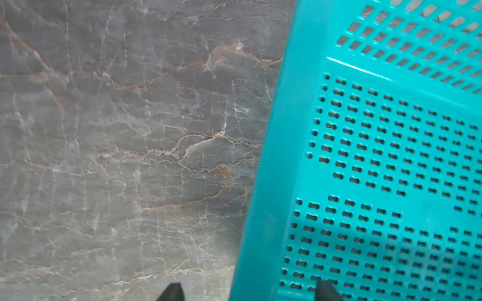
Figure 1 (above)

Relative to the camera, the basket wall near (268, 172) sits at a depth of 8.6 cm.
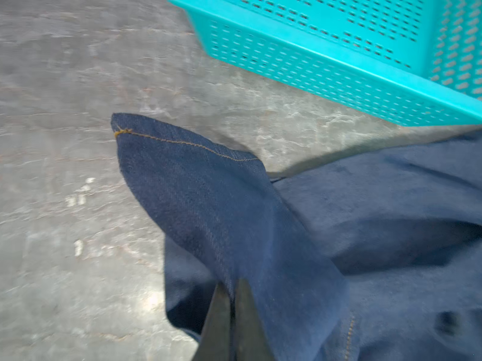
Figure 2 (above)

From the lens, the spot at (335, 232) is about 24.1 cm away.
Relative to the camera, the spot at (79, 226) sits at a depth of 20.8 cm.
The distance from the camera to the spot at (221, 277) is 8.8 cm.
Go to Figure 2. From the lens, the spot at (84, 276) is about 20.7 cm away.
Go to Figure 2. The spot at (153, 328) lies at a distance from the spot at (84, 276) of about 9.2 cm.
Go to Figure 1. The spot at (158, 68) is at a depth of 18.4 cm.
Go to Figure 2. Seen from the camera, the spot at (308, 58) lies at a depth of 17.8 cm.
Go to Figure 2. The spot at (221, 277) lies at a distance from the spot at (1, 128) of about 28.5 cm.
